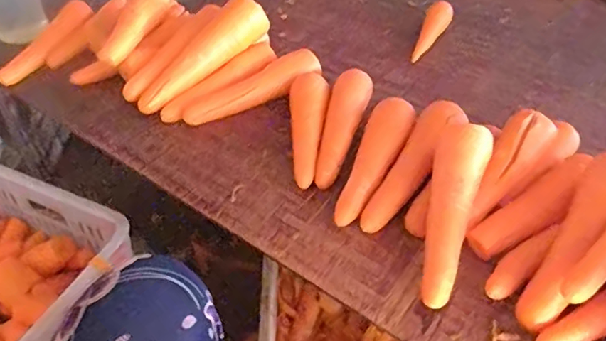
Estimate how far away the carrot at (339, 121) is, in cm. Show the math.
Opposite edges: (362, 70), (314, 183)
Real size: about 15.5 cm
Apparent size = sqrt((362 - 314)^2 + (183 - 70)^2) = 123 px
Focal length: about 510 px
Distance from the camera = focal length * real size / apparent size = 510 * 15.5 / 123 = 64.3 cm
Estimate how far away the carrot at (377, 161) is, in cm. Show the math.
Opposite edges: (404, 99), (336, 225)
Real size: about 16.6 cm
Apparent size = sqrt((404 - 336)^2 + (225 - 99)^2) = 143 px
Distance from the camera = focal length * real size / apparent size = 510 * 16.6 / 143 = 59.2 cm
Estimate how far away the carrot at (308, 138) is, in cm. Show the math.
Opposite edges: (317, 73), (298, 186)
Real size: about 14.3 cm
Apparent size = sqrt((317 - 298)^2 + (186 - 73)^2) = 115 px
Distance from the camera = focal length * real size / apparent size = 510 * 14.3 / 115 = 63.4 cm
